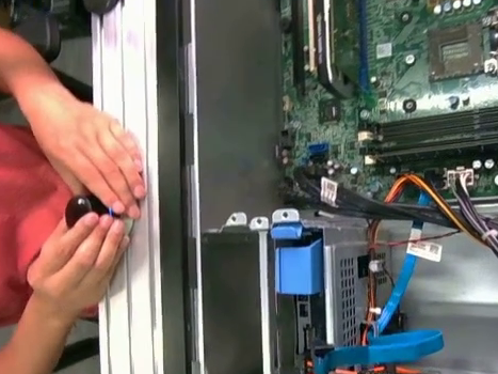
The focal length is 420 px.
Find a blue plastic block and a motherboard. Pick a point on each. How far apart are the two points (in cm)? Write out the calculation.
Blue plastic block: pixel (298, 263), depth: about 24.1 cm
Motherboard: pixel (435, 72), depth: about 34.5 cm
Offset across the image: about 18.5 cm
Depth offset = 34.5 - 24.1 = 10.4 cm
Total distance = sqrt(offset across the image^2 + depth offset^2) = sqrt(18.5^2 + 10.4^2) = 21.2 cm
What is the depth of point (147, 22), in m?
0.521
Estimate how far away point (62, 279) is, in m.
0.480
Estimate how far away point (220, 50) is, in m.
0.300
